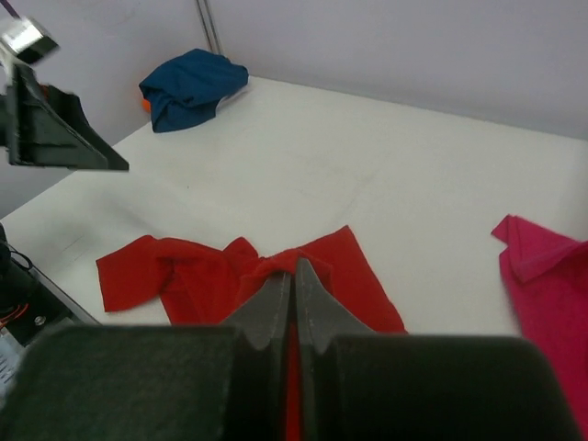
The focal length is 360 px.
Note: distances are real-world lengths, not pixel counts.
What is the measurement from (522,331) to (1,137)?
625 mm

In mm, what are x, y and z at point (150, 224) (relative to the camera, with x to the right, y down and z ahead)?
(-257, -1, 634)

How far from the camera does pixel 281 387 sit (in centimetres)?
5.4

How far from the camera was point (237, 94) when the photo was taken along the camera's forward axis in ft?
3.091

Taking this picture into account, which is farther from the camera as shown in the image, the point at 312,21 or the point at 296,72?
the point at 296,72

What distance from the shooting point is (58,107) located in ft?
1.483

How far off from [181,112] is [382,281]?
0.621 metres

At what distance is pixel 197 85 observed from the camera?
82.4 centimetres

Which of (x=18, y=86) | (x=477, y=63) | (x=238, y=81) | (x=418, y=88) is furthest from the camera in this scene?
(x=238, y=81)

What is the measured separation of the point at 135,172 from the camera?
757 mm

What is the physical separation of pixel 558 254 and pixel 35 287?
72.2 centimetres

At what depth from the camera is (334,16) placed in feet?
2.596

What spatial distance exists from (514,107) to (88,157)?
0.743 m

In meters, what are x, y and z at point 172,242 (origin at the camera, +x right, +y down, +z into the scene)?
(-0.182, 0.025, 0.531)

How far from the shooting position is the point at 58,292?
0.557 m

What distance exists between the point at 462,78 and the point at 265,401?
81.5 cm

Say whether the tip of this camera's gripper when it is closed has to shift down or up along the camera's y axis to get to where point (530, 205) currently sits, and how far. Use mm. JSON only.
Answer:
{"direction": "up", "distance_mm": 48}

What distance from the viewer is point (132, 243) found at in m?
0.597

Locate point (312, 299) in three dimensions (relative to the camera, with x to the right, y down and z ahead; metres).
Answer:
(0.005, 0.020, 0.099)

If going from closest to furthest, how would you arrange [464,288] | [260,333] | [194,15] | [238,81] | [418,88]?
[260,333] < [464,288] < [418,88] < [238,81] < [194,15]

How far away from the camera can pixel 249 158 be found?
2.403ft

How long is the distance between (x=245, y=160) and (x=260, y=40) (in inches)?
16.70

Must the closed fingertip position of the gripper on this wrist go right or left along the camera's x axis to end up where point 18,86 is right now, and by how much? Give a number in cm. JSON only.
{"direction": "left", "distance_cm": 27.9}

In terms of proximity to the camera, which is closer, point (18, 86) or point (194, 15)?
point (18, 86)

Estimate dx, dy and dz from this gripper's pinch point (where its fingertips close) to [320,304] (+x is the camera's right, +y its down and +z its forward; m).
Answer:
(0.008, 0.004, -0.054)

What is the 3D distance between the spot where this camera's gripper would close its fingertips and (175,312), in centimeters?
38.1

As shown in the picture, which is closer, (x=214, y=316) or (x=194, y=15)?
(x=214, y=316)
